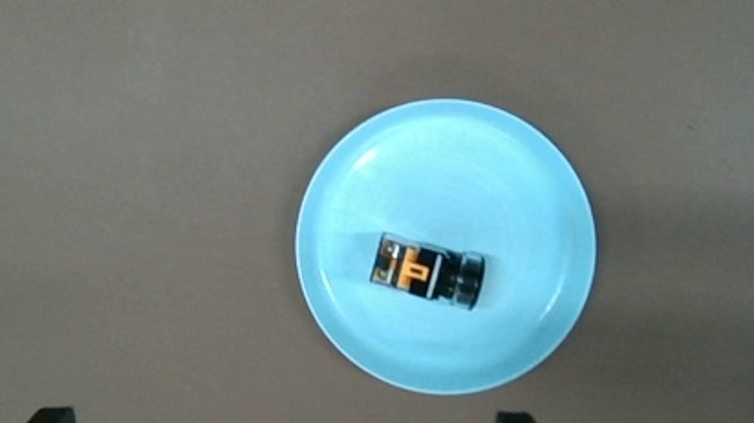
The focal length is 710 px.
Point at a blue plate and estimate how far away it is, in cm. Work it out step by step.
Position in the image: (456, 174)
Edges: (297, 246), (595, 246)
Size in the image = 595 - 297 = 298 px
Real size ≈ 18.7 cm
Depth = focal length * real size / size in the image = 710 * 18.7 / 298 = 44.6 cm
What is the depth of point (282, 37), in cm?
47.0
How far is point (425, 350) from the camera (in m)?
0.463
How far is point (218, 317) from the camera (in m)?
0.483
